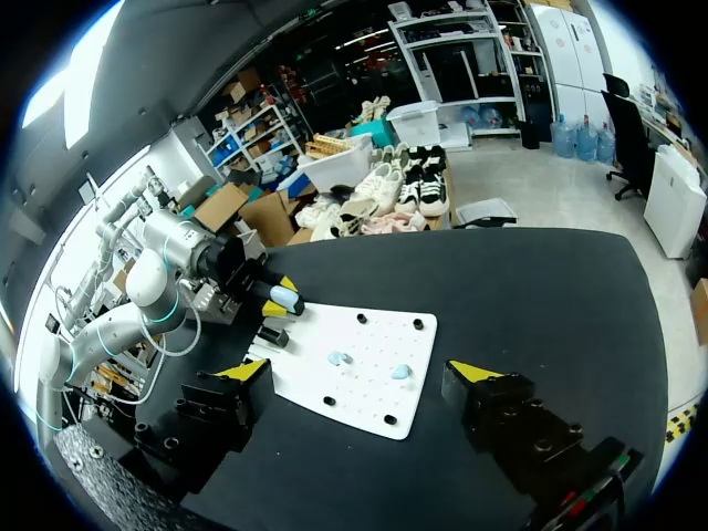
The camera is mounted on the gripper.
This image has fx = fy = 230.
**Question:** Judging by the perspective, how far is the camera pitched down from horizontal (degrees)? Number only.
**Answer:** 40

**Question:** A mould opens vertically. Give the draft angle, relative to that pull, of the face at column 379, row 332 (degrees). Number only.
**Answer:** 89

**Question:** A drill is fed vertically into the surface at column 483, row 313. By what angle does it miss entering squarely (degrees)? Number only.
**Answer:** 0

